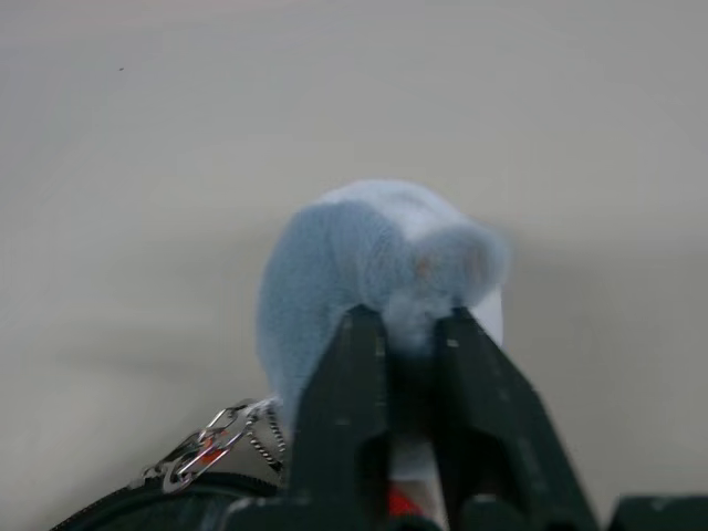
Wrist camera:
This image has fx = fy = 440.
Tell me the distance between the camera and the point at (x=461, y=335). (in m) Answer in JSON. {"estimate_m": 0.07}
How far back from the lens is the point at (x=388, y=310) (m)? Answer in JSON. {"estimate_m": 0.08}
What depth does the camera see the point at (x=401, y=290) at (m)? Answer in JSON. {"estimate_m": 0.08}
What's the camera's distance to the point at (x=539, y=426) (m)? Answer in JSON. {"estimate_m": 0.06}
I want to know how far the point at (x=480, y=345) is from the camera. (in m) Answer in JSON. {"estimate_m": 0.07}
